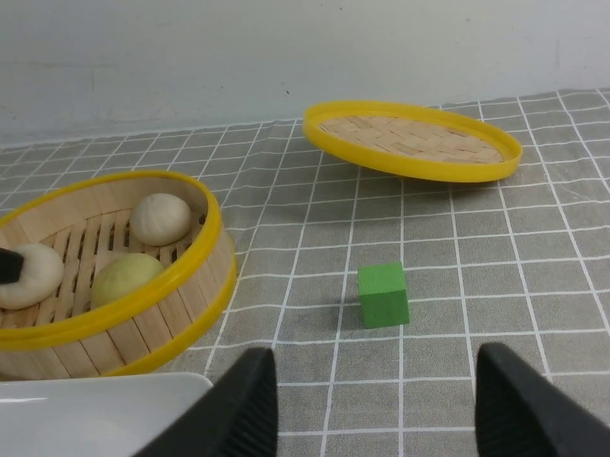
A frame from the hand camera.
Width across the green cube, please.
3.4 cm
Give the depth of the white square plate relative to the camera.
39.7 cm
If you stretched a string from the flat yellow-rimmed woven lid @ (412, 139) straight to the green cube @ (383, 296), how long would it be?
27.2 cm
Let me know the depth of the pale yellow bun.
42.2 cm
